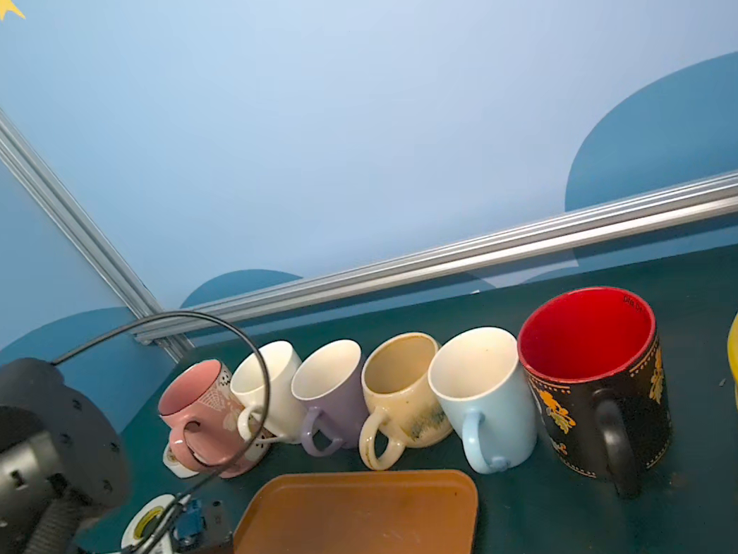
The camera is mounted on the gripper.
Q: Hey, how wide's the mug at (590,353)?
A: Around 3.7 in
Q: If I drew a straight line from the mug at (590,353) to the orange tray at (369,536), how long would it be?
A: Around 10.1 in
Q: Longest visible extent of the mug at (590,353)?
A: Around 6.0 in
